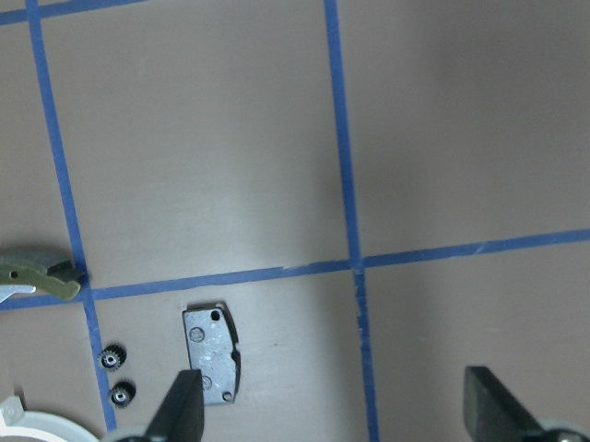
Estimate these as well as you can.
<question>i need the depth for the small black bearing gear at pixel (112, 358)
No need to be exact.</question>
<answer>38 centimeters</answer>
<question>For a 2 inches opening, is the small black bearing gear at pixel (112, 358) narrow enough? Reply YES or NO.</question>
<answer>YES</answer>
